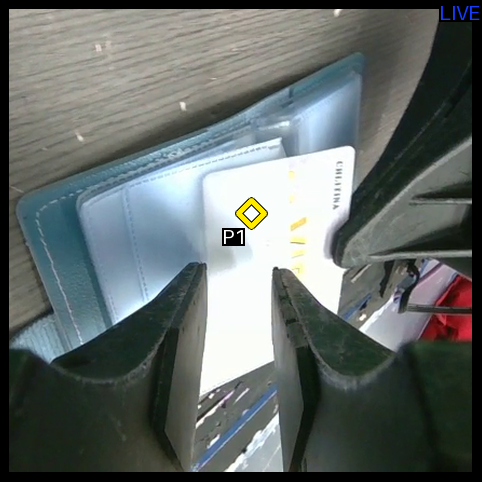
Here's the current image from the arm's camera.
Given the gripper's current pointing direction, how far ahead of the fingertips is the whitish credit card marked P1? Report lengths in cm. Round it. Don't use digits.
two centimetres

